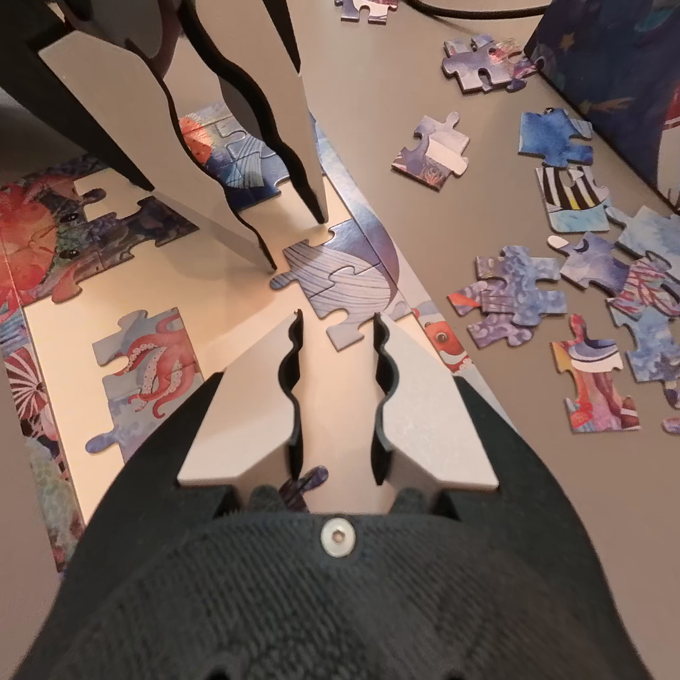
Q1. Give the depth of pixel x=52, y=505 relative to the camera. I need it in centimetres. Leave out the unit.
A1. 13.3

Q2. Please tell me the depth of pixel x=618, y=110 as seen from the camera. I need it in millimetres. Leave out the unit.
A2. 176

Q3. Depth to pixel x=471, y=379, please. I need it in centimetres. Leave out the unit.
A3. 14.9

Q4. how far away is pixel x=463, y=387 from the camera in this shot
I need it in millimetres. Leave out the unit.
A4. 88

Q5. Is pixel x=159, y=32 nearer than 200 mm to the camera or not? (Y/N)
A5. Y

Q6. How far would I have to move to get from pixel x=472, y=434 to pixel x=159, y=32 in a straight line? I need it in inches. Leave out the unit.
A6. 7.3

